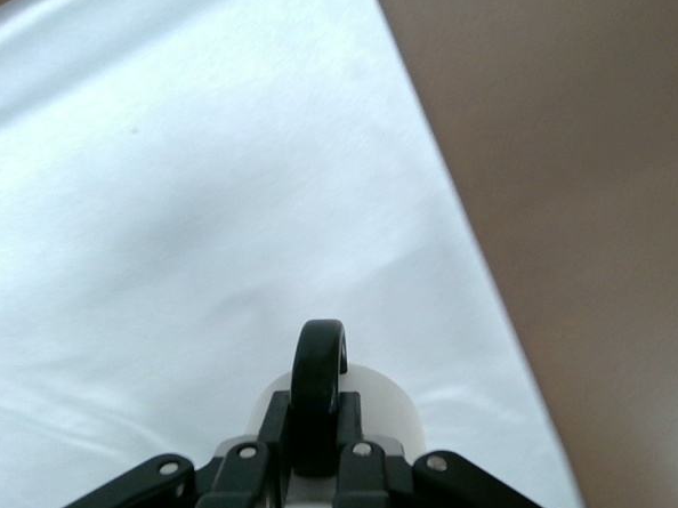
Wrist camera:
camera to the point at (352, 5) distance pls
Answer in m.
0.224

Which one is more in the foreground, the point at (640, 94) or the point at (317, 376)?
point at (317, 376)

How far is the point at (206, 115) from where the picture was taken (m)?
0.241

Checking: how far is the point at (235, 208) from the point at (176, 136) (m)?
0.051

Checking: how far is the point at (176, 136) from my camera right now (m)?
0.244

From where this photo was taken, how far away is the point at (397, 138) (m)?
0.250

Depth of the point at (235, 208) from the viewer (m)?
0.261

